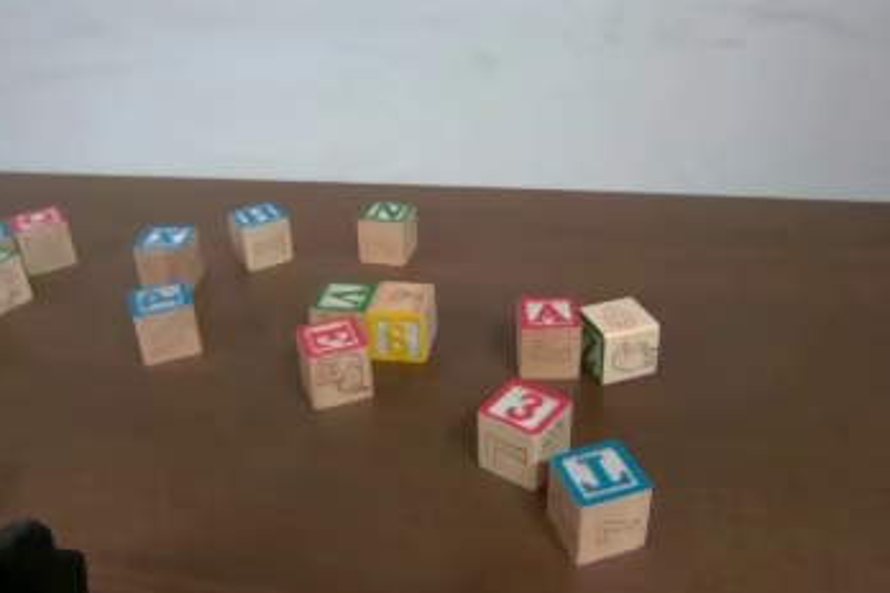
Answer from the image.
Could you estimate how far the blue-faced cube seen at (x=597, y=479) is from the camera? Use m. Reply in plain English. The depth of the blue-faced cube seen at (x=597, y=479) is 0.315 metres.
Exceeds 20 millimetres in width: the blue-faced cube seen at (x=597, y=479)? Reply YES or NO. YES
